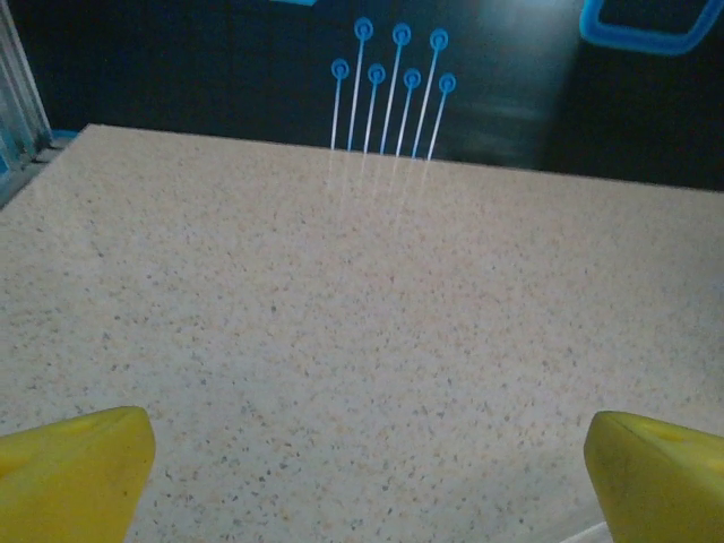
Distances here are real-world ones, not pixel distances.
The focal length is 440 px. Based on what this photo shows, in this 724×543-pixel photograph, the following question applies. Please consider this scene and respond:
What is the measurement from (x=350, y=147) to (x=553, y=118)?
225 millimetres

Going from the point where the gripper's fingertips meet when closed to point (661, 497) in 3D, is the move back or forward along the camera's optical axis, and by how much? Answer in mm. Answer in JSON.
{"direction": "back", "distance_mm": 23}

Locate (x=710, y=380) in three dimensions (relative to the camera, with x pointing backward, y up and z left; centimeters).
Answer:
(-30.9, -7.8, -24.8)

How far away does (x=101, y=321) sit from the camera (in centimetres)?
27.6

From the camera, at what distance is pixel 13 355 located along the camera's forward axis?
251 mm

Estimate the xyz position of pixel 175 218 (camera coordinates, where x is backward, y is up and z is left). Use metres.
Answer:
(-0.362, 0.043, 0.153)

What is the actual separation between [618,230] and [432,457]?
1.097ft

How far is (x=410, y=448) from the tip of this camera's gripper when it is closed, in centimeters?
16.4

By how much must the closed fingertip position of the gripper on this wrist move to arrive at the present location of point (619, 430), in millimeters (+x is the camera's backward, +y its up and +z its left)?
(12, 5, -47)

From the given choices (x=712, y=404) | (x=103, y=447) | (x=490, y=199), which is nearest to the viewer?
(x=103, y=447)

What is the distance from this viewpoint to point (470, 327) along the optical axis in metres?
0.316

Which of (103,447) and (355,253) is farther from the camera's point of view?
(355,253)

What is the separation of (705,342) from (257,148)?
0.440m

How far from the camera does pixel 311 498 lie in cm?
21.6

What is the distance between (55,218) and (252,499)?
275 mm

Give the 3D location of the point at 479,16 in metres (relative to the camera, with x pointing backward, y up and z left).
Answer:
(-0.411, 0.240, -0.111)

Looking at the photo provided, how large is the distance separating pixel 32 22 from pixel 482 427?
1.688 feet

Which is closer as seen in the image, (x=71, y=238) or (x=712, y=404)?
(x=712, y=404)

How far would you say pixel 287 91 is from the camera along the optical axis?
1.475 feet

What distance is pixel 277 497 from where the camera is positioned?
0.702 ft

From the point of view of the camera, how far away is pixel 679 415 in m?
0.282

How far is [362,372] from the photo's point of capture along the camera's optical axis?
27.5 centimetres

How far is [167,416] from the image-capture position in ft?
0.776

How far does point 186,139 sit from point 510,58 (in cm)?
34.3

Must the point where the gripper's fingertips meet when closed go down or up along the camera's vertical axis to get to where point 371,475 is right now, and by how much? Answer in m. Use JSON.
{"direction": "down", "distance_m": 0.072}

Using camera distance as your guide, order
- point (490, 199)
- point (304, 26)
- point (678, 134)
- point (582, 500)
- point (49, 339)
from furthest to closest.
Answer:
1. point (678, 134)
2. point (490, 199)
3. point (304, 26)
4. point (49, 339)
5. point (582, 500)

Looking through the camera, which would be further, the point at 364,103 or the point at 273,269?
the point at 364,103
